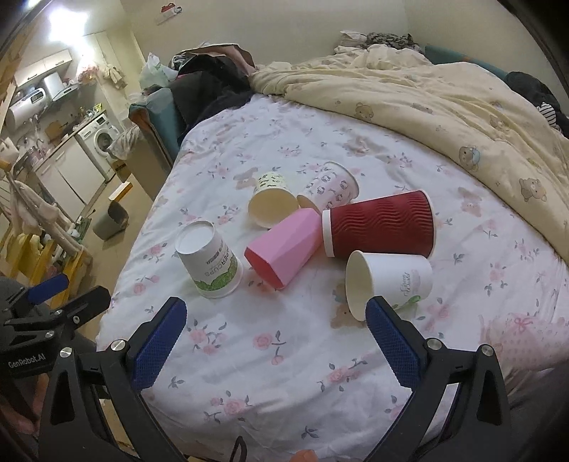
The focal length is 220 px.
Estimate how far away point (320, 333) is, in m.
0.216
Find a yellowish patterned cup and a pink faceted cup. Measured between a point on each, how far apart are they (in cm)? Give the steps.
Yellowish patterned cup: at (272, 199), depth ≈ 29.8 cm
Pink faceted cup: at (285, 245), depth ≈ 23.9 cm
Difference across the image ≈ 6.2 cm
Depth difference = 29.8 - 23.9 = 5.9 cm
Total distance = √(difference across the image² + depth difference²) = √(6.2² + 5.9²) = 8.6 cm
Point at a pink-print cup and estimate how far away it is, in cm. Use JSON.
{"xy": [333, 188], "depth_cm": 28.4}
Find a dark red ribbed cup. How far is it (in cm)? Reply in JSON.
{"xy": [382, 224], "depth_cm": 21.5}
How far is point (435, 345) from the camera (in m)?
0.060
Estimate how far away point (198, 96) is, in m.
0.751
